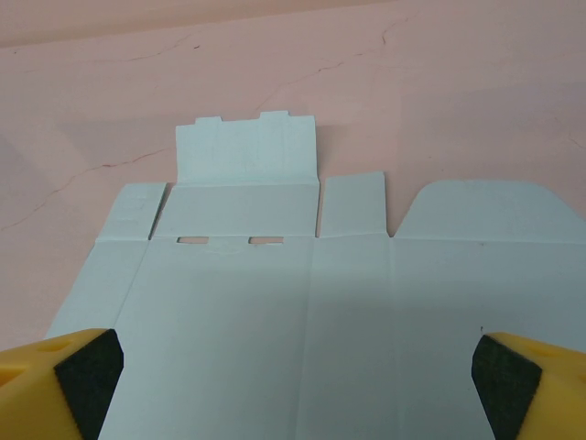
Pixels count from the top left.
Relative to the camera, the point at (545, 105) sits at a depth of 23.0 cm.
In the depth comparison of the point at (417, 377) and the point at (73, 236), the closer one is the point at (417, 377).
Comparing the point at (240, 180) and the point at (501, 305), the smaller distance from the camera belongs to the point at (501, 305).
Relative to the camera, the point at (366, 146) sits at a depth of 23.6 cm.
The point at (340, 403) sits 14.6 cm from the camera.
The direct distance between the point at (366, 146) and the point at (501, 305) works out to 12.4 cm.
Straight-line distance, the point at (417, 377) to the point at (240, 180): 15.4 cm.
